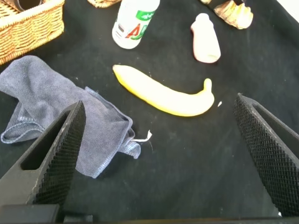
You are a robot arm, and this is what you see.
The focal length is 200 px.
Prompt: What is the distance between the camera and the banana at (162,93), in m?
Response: 0.31

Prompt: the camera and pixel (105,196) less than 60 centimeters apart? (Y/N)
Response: Y.

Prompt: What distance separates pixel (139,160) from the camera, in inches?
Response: 11

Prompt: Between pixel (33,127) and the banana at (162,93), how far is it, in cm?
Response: 18

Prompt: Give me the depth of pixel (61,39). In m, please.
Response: 0.32

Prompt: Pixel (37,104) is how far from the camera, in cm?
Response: 23

